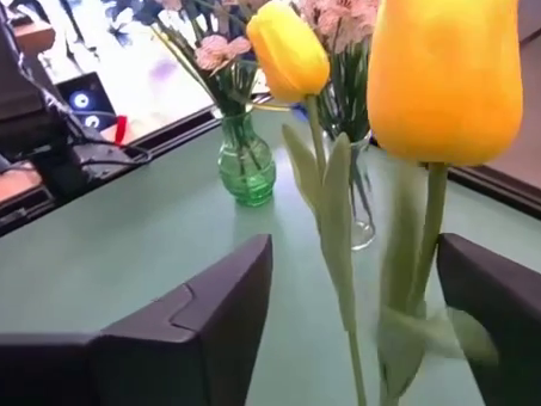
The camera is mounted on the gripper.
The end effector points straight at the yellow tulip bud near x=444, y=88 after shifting 1.7 centimetres to the right and 4.6 centimetres up.
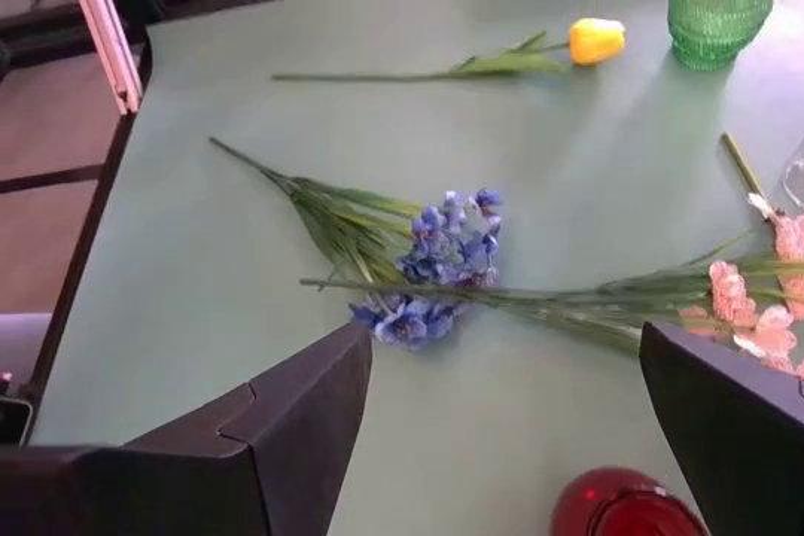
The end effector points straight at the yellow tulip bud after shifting 8.8 centimetres to the right and 9.1 centimetres up.
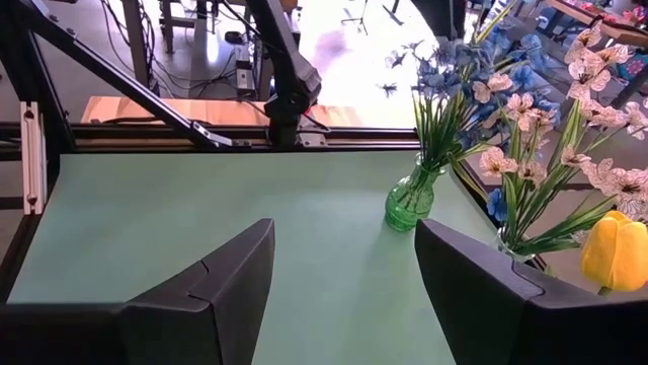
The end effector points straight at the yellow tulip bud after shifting 15.3 centimetres to the right and 4.5 centimetres down.
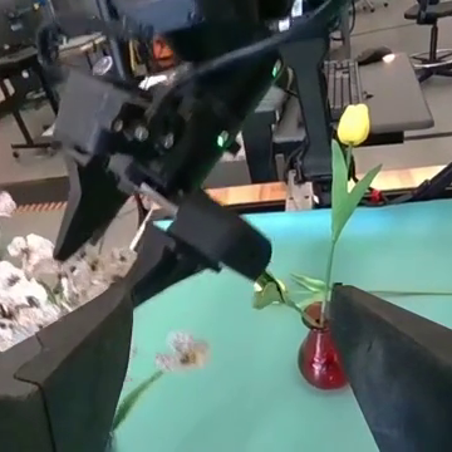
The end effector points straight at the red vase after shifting 13.2 centimetres to the right and 25.8 centimetres down.
